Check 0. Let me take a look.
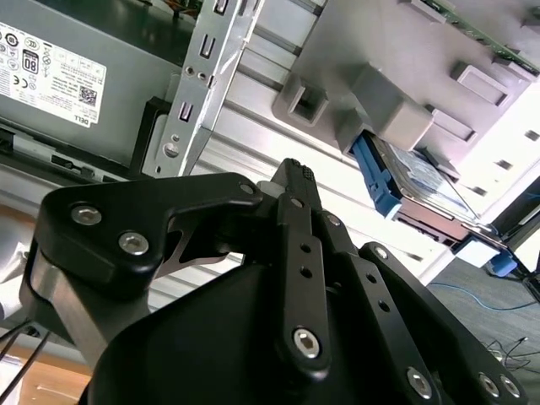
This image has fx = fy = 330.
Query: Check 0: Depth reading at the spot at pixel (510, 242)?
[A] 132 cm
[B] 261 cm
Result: [A] 132 cm
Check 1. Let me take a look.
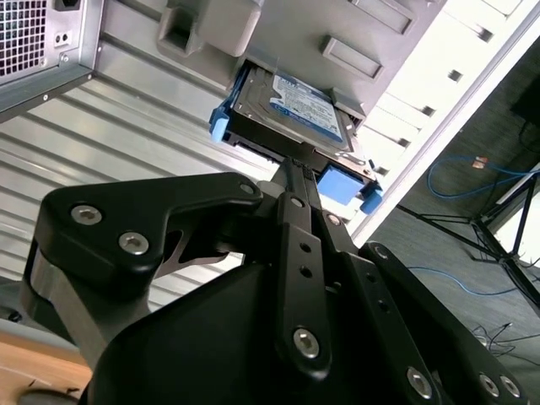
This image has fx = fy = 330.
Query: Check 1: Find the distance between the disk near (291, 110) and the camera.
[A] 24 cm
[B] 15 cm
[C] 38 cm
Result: [A] 24 cm
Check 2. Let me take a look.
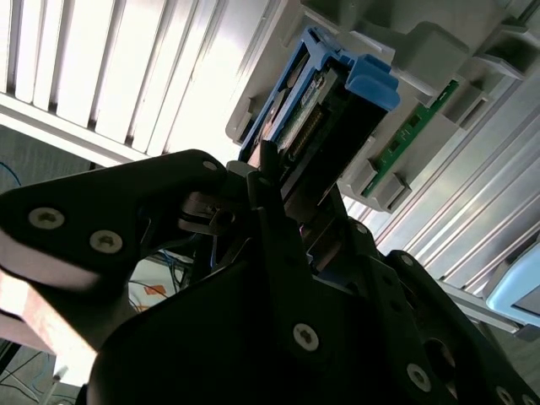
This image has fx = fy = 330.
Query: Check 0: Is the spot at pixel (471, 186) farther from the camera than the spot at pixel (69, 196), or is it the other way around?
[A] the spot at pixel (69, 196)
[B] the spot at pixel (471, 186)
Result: [B] the spot at pixel (471, 186)
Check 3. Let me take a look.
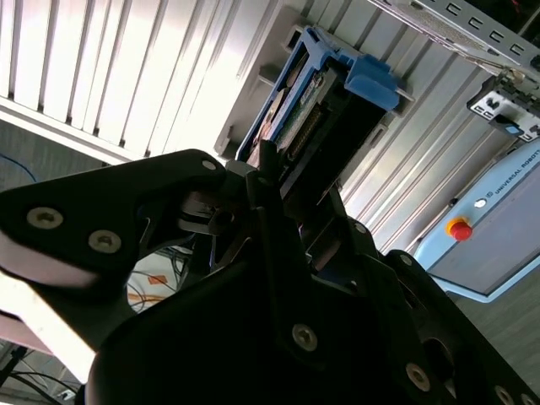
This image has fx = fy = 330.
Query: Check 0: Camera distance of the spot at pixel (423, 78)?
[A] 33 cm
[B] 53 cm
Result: [A] 33 cm
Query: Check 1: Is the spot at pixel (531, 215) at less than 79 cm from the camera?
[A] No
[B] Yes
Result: [A] No
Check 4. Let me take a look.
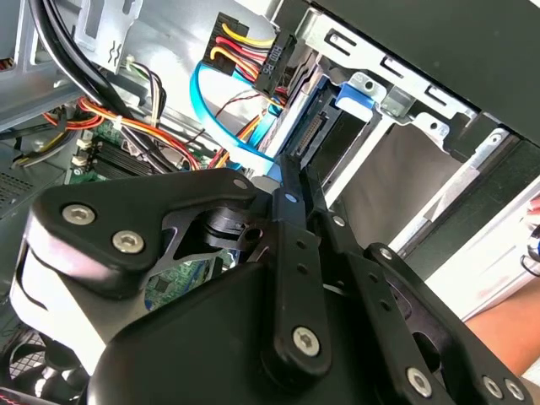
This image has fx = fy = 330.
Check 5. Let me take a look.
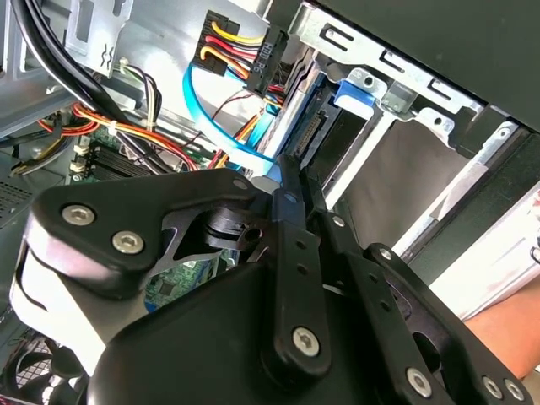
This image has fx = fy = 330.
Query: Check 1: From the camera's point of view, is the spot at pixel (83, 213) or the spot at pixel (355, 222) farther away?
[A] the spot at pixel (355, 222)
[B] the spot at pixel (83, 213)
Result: [A] the spot at pixel (355, 222)
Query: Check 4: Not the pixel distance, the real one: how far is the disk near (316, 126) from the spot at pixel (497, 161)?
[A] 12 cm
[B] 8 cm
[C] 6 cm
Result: [B] 8 cm
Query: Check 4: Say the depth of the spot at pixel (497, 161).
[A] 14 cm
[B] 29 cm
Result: [A] 14 cm
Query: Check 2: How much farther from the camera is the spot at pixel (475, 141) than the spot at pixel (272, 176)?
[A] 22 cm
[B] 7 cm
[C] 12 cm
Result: [A] 22 cm
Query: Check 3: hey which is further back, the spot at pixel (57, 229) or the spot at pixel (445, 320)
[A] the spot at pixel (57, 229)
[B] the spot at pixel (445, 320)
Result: [B] the spot at pixel (445, 320)
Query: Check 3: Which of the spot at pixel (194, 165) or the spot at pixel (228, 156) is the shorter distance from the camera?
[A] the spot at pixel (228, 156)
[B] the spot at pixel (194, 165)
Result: [B] the spot at pixel (194, 165)
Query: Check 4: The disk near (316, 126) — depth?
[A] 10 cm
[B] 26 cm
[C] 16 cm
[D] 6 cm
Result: [C] 16 cm
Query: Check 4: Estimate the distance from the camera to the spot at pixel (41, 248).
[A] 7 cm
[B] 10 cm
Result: [A] 7 cm
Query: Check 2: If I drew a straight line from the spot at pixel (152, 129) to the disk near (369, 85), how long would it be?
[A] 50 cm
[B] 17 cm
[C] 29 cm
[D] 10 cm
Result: [C] 29 cm
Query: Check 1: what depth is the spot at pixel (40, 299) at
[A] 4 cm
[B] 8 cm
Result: [B] 8 cm
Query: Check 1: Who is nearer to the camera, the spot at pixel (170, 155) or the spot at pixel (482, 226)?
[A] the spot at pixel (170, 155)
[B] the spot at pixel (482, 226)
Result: [A] the spot at pixel (170, 155)
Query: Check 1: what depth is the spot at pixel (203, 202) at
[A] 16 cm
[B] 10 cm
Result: [B] 10 cm
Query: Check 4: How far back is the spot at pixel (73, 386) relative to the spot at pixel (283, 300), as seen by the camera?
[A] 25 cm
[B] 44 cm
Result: [A] 25 cm
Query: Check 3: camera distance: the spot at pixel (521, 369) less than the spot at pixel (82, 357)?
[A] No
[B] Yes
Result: [A] No
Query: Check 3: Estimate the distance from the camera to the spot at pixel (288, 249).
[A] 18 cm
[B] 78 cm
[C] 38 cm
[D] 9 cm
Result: [D] 9 cm
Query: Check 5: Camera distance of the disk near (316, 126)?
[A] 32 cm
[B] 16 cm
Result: [B] 16 cm
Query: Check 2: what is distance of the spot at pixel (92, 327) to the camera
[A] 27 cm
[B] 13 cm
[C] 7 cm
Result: [C] 7 cm
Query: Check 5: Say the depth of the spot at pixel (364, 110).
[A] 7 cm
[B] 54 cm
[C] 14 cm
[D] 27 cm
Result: [C] 14 cm
